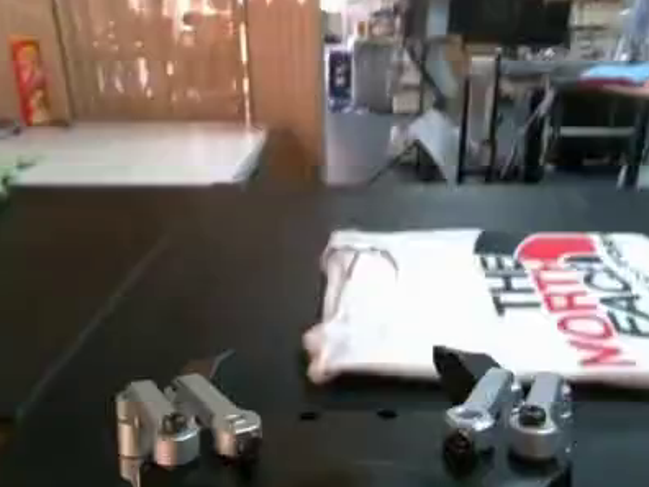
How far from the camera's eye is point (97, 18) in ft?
4.546

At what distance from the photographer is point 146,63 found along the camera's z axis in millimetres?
1412

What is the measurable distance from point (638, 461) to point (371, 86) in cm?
648.7

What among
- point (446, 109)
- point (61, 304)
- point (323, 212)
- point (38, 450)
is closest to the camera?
point (38, 450)

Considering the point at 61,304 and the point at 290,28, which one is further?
the point at 290,28

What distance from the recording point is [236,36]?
53.49 inches

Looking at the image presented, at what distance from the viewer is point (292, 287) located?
0.504 m

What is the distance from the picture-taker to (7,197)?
77.4 cm

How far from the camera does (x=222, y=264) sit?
1.813ft

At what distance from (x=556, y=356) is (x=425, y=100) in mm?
4279

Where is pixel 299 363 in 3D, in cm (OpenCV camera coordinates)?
(-1.9, 8.6, 39.4)

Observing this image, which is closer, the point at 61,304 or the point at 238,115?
the point at 61,304

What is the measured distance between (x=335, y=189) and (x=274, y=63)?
2.084 feet

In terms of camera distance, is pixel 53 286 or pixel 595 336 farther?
pixel 53 286

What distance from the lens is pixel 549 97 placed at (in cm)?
229.4

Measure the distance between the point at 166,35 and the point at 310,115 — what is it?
1.568 ft

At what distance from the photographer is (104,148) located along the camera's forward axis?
42.47 inches

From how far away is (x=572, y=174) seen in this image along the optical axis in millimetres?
3891

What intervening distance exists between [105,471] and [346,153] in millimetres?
4426

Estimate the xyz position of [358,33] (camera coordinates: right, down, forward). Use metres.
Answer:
(0.407, -2.556, 6.539)

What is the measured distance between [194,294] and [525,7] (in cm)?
231.5

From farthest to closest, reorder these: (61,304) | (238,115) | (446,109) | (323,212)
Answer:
(446,109), (238,115), (323,212), (61,304)

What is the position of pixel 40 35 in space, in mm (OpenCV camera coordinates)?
(-761, -557, 1408)
